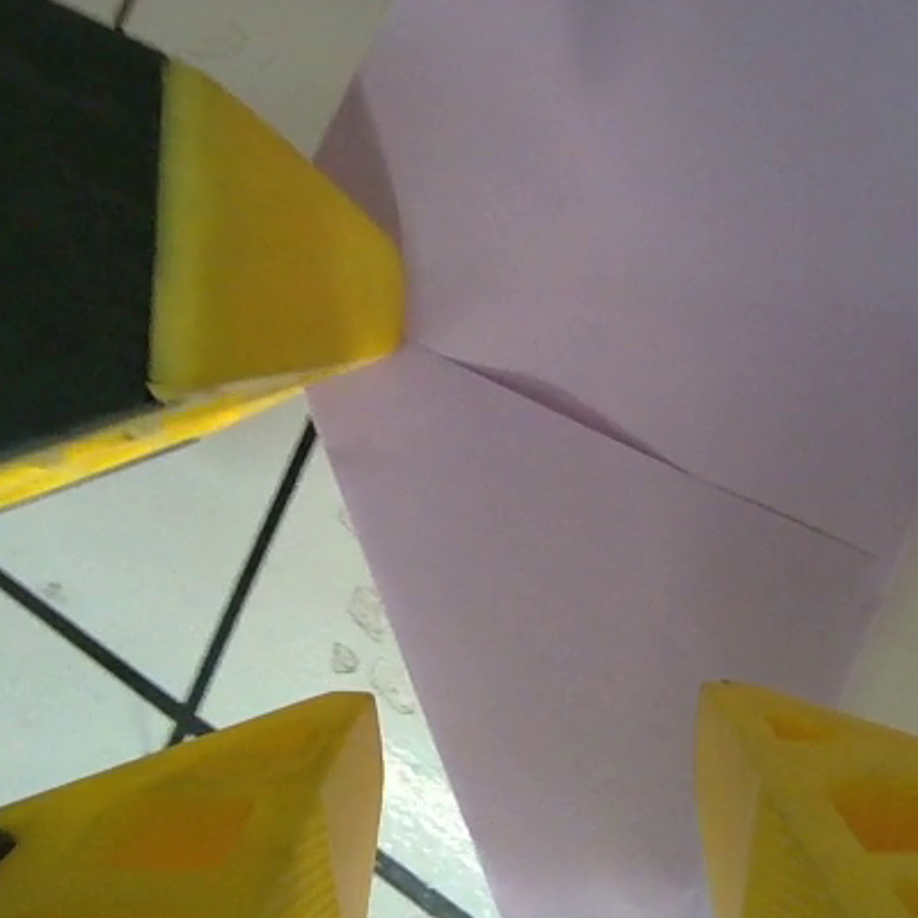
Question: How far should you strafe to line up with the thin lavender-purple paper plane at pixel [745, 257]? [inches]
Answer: About 1.4 inches right.

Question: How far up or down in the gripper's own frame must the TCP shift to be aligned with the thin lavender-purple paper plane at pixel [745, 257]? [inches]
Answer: Move the gripper 1.1 inches up.

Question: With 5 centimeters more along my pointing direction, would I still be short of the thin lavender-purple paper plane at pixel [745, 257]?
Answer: Yes

